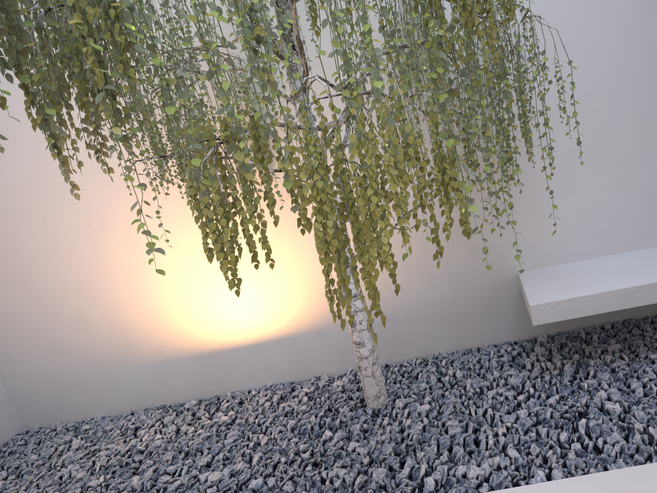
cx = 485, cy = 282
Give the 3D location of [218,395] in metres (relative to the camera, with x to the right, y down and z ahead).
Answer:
(-1.61, 0.69, 3.34)

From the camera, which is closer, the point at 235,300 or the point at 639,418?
the point at 639,418

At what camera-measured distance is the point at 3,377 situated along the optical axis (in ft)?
10.8

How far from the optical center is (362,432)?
253 centimetres

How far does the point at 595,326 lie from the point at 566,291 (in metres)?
0.71

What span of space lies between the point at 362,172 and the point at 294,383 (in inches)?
86.8

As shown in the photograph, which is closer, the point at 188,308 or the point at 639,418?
the point at 639,418

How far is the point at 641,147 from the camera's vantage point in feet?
9.90

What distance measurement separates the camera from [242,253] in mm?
3129

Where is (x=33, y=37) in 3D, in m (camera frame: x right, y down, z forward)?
(-1.40, -0.76, 1.67)

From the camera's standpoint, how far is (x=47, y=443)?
306 cm

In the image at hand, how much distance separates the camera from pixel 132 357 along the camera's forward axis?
327 cm

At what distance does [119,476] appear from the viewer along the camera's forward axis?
2.57m

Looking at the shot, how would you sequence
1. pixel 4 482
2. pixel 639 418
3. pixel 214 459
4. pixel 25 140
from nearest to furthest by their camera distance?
pixel 639 418 → pixel 214 459 → pixel 4 482 → pixel 25 140

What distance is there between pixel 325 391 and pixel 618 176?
2045mm

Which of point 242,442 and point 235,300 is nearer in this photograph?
point 242,442

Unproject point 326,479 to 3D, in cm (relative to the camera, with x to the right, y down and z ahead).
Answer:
(-61, 80, 219)

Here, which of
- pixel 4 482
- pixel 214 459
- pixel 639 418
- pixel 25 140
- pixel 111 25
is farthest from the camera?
pixel 25 140

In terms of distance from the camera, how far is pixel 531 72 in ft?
9.56

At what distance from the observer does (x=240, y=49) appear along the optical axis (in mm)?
2864

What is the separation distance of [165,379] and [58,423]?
28.7 inches

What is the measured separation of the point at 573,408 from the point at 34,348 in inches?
127

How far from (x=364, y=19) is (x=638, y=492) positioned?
5.25 ft
